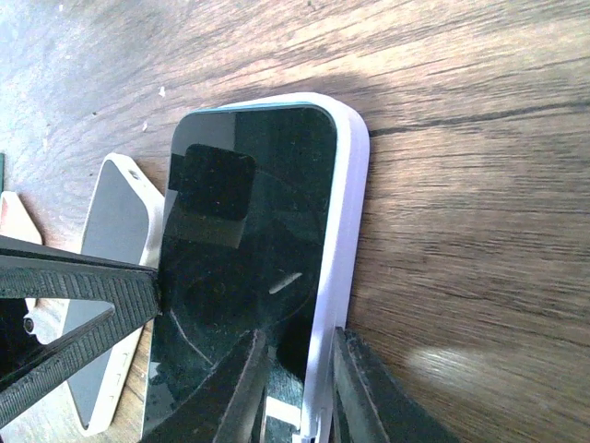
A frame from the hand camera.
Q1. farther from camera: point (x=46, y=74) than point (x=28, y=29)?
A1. no

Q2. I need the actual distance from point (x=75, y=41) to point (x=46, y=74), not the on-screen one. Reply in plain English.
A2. From point (x=75, y=41) to point (x=46, y=74) it is 8.6 centimetres.

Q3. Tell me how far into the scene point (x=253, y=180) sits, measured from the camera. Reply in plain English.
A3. Point (x=253, y=180) has a depth from the camera of 10.6 centimetres.

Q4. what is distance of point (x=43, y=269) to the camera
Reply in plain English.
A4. Point (x=43, y=269) lies at roughly 11.3 centimetres from the camera.

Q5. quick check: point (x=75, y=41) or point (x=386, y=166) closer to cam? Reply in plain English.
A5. Of the two, point (x=75, y=41) and point (x=386, y=166), the one nearest the camera is point (x=386, y=166).

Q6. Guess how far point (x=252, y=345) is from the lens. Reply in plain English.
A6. Along the camera's viewing axis, point (x=252, y=345) is 8.1 centimetres out.

